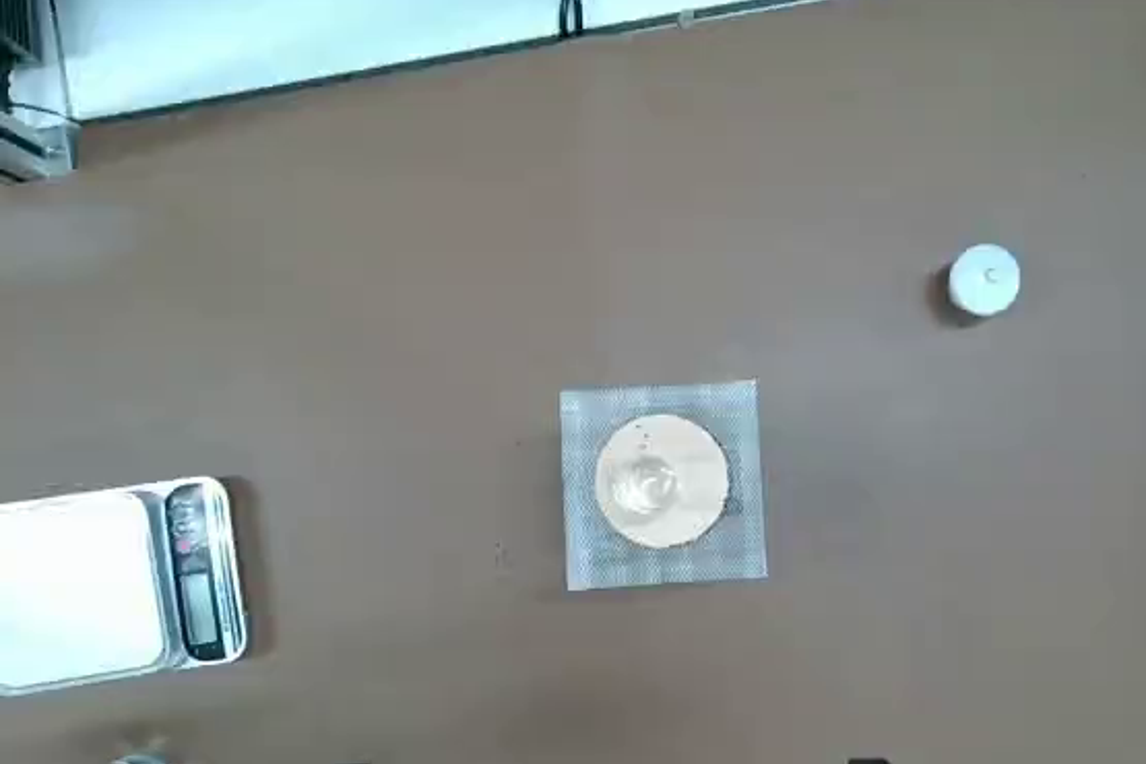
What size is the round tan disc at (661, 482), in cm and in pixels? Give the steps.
True size: about 8.3 cm
Edge pixels: (661, 416), (661, 548)
Apparent size = 548 - 416 = 132 px
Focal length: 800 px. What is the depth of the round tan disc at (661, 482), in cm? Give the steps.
Depth = focal length * true size / apparent size = 800 * 8.3 / 132 = 50.3 cm
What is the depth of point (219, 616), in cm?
62.3
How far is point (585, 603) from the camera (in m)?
0.632
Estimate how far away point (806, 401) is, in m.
0.625
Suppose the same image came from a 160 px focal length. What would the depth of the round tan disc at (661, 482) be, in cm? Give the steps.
Depth = focal length * true size / apparent size = 160 * 8.3 / 132 = 10.1 cm
